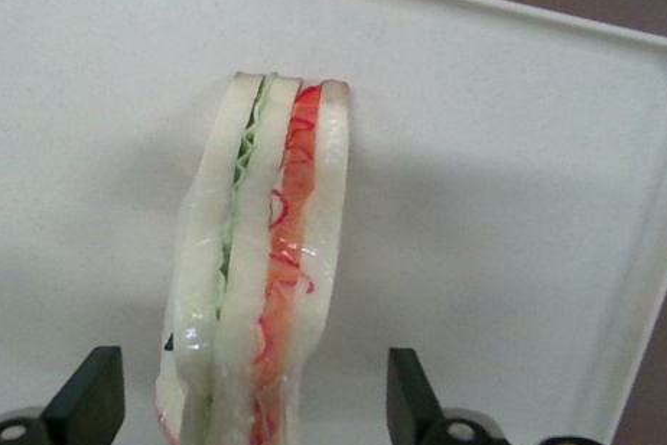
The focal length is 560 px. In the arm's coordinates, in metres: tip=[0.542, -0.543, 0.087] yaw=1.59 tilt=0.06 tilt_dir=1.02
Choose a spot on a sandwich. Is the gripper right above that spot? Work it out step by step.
Sandwich: pixel (259, 281)
Going straight down, the gripper lands at: (258, 364)
Error right in the image: about 0.001 m
Error up in the image: about 0.028 m
Image right, in the arm's axes = (cos(yaw), sin(yaw)) = (cos(1.59), sin(1.59)) = (-0.019, 1.000)
Image up, in the arm's axes = (-sin(yaw), cos(yaw)) = (-1.000, -0.019)
Move = error right * image right + error up * image up = 0.001 * (-0.019, 1.000) + 0.028 * (-1.000, -0.019) = (-0.028, 0.000) m
Goal = tip + move = (0.542, -0.543) + (-0.028, 0.000) = (0.514, -0.543) m
Distance to move = sqrt((-0.028)^2 + 0.000^2) = 0.028 m
Lined up (within 0.02 m)? 0.028 >= 0.02, so no
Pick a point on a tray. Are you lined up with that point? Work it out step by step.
Tray: pixel (7, 93)
Going straight down, the gripper lands at: (258, 364)
Error right in the image: about -0.098 m
Error up in the image: about 0.078 m
Image right, in the arm's axes = (cos(yaw), sin(yaw)) = (cos(1.59), sin(1.59)) = (-0.019, 1.000)
Image up, in the arm's axes = (-sin(yaw), cos(yaw)) = (-1.000, -0.019)
Move = error right * image right + error up * image up = -0.098 * (-0.019, 1.000) + 0.078 * (-1.000, -0.019) = (-0.076, -0.099) m
Goal = tip + move = (0.542, -0.543) + (-0.076, -0.099) = (0.466, -0.642) m
Distance to move = sqrt((-0.076)^2 + (-0.099)^2) = 0.125 m
Lined up (within 0.02 m)? 0.125 >= 0.02, so no
